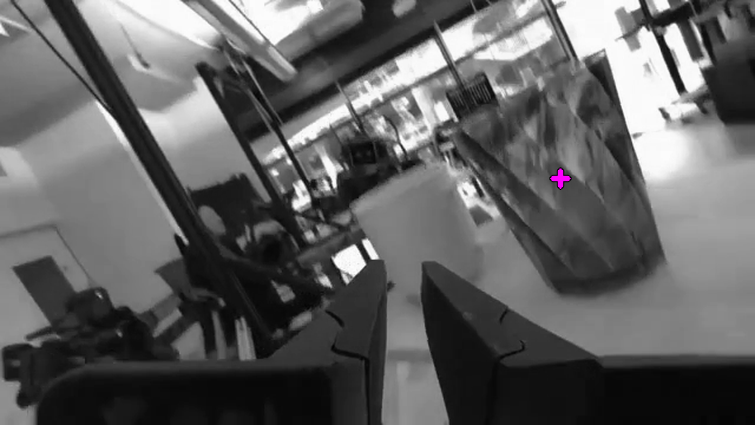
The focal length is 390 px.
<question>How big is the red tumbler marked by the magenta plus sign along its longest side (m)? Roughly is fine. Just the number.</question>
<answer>0.11</answer>
